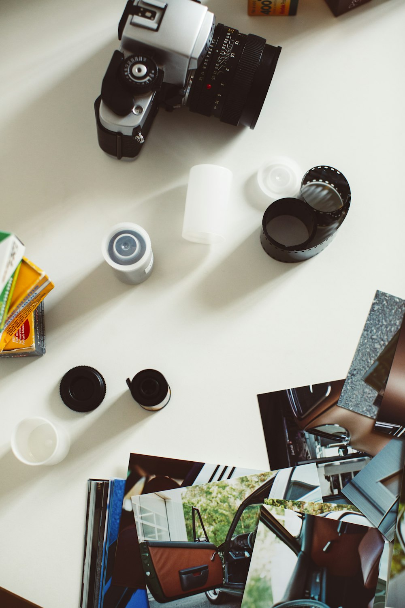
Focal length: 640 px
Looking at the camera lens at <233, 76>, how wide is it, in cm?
6.0 centimeters.

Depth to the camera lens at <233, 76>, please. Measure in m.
0.425 meters.

